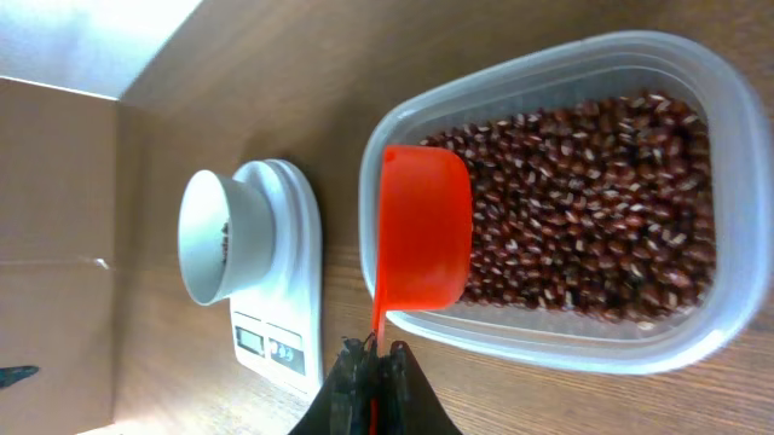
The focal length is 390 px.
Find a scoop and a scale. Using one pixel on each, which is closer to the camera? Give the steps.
Scoop: pixel (426, 209), depth: about 11.4 cm
Scale: pixel (275, 307), depth: about 37.8 cm
Compare the depths: 11.4 < 37.8
Closer to the camera: scoop
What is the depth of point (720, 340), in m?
0.112
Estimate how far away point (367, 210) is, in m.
0.214
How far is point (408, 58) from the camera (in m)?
0.301
